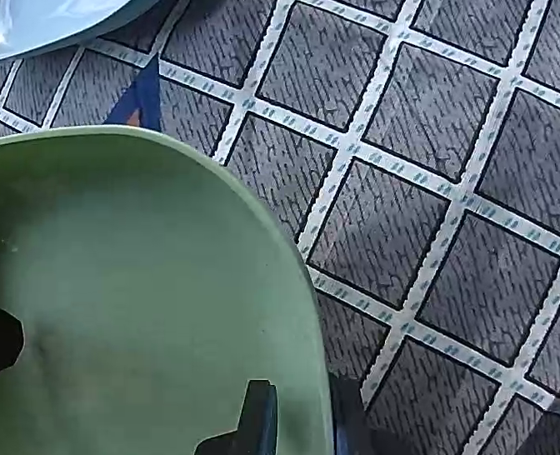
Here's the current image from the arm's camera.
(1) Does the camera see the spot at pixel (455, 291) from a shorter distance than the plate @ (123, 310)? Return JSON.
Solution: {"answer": false}
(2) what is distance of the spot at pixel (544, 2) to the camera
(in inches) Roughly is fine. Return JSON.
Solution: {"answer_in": 7}
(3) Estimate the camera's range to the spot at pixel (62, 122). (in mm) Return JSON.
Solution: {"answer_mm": 234}
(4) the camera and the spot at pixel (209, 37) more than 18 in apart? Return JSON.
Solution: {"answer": false}
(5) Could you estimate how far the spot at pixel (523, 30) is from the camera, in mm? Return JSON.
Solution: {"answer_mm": 177}
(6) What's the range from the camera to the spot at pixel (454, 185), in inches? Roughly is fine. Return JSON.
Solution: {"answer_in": 7}
